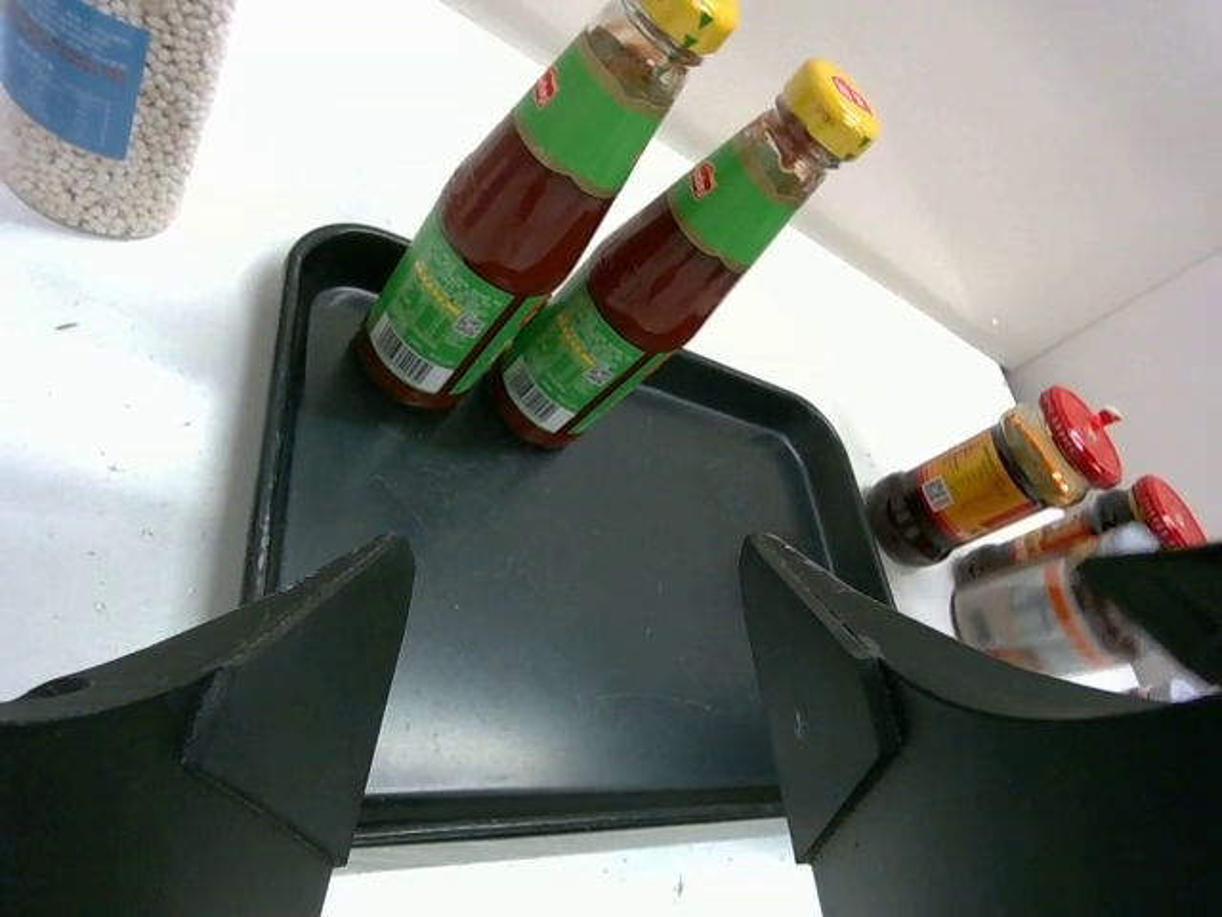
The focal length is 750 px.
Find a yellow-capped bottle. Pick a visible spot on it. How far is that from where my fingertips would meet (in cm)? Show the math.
Where the fingertips would meet: pixel (573, 552), depth ≈ 14.9 cm
Yellow-capped bottle: pixel (642, 295), depth ≈ 27.4 cm
Forward = object depth - fingertip depth = 27.4 - 14.9 = 12.5 cm
Right of the fingertips ≈ 2.1 cm
Down from the fingertips ≈ -8.1 cm
Total distance = √(forward² + right² + down²) = √(12.5² + 2.1² + (-8.1)²) = 15.0 cm
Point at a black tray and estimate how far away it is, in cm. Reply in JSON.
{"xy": [575, 692], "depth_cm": 29.5}
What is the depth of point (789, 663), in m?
0.112
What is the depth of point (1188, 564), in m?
0.314
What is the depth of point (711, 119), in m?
0.596
